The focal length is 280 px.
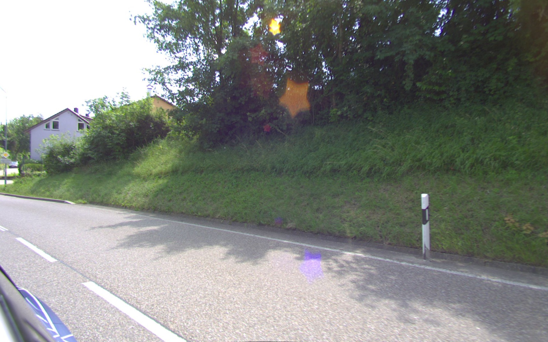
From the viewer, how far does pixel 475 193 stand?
5.66m

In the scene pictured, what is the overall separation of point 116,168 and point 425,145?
16.8 meters

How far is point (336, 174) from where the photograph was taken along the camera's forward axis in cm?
817

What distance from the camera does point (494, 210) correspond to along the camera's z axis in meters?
5.22

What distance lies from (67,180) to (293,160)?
17807mm

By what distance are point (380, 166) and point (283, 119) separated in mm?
4902

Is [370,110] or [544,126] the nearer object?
[544,126]

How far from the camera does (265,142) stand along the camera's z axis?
1194 centimetres

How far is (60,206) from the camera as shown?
1348cm

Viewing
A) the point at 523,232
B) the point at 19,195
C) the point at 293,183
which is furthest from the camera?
the point at 19,195

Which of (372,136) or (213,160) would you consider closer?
(372,136)

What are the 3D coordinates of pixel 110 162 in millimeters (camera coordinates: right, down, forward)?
(-10159, -444, 18181)

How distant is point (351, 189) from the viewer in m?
7.32

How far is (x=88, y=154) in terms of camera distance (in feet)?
63.6

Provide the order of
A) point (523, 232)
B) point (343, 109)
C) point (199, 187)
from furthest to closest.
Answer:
point (199, 187) → point (343, 109) → point (523, 232)

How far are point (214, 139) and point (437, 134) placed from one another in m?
9.23

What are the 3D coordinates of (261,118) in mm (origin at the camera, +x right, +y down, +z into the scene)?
(-358, -2191, 12449)

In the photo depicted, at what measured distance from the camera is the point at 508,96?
7.65 meters

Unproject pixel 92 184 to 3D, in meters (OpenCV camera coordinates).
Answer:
(-10.50, 0.83, 16.91)

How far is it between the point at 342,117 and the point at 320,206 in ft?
15.9

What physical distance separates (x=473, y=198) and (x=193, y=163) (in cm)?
1021

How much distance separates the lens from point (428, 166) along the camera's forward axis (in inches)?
269

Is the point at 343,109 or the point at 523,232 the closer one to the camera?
the point at 523,232
